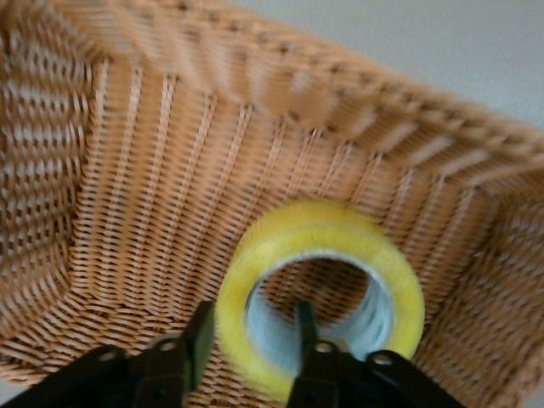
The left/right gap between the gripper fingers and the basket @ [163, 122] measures 6 cm to the left.
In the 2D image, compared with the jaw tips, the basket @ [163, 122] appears higher.
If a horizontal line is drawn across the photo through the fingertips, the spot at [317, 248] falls above it.
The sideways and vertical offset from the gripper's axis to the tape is 2 cm to the right and 5 cm up.
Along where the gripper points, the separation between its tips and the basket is 6 cm.
